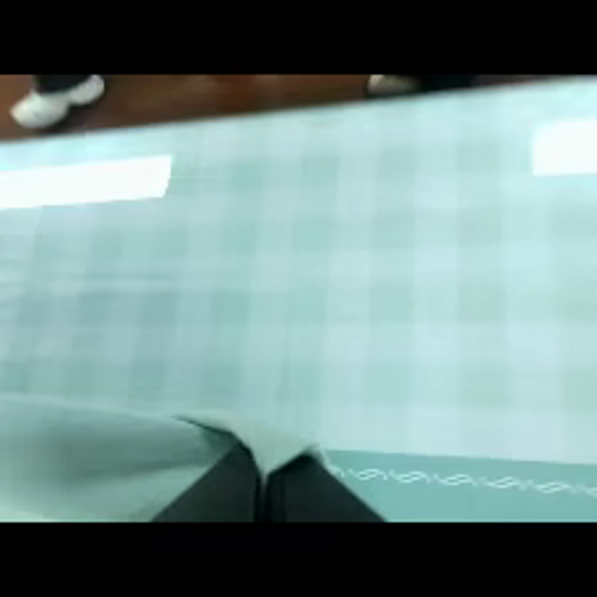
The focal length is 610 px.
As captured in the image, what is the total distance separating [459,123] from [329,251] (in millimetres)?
197

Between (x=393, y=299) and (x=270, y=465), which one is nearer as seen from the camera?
(x=270, y=465)

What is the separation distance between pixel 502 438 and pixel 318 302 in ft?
0.71

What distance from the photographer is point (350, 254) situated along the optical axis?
629mm

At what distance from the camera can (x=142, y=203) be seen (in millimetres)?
733

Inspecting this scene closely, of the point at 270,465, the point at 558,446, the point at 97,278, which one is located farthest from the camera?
the point at 97,278

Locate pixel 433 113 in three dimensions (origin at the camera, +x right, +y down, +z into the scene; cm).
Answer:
(18.9, -23.7, 66.4)

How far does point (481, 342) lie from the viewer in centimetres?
55.5

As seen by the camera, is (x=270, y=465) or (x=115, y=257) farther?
(x=115, y=257)

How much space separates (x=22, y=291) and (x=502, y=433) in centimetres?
55.3

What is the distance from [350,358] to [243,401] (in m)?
0.11

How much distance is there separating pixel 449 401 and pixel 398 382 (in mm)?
48

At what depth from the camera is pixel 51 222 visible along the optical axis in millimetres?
764

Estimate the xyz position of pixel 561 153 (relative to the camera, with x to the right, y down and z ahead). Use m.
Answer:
(0.298, -0.177, 0.607)

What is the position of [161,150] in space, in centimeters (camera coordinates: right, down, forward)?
(-12.1, -22.4, 75.4)

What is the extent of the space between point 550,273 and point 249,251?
299mm

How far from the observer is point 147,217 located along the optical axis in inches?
28.53

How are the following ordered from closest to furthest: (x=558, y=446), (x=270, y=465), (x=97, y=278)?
(x=270, y=465)
(x=558, y=446)
(x=97, y=278)

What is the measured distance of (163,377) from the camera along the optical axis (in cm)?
63.6

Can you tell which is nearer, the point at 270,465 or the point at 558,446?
the point at 270,465

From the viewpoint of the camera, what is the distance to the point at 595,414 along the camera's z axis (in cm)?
50.3

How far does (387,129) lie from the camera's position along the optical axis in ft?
2.21

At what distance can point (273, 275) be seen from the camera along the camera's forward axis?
64.7 cm
